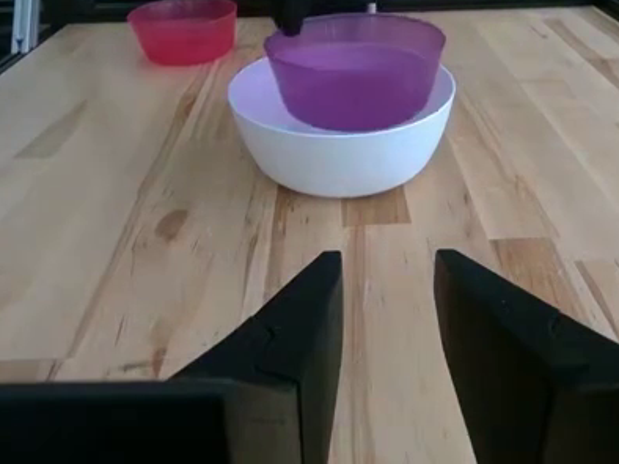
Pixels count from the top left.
How far are the gripper fingertips from the white bowl seen at <322, 162> in inches? -> about 8.5 inches
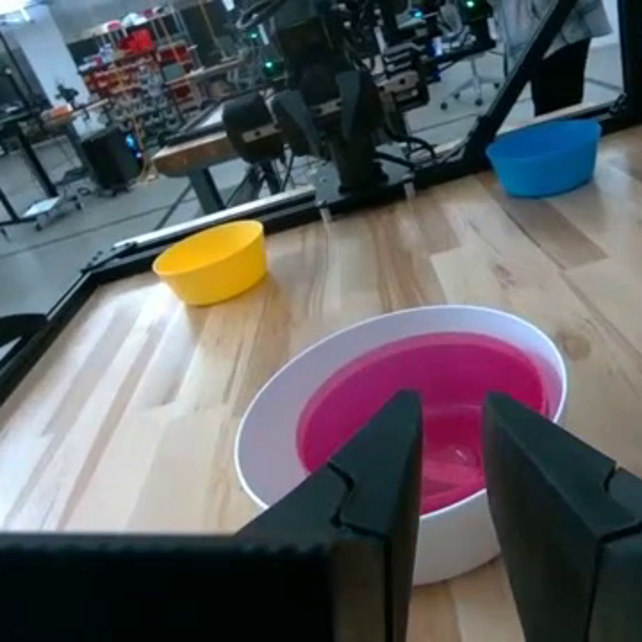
How far are the gripper fingertips from the white bowl seen at <459, 546> in inches? -> about 5.3 inches
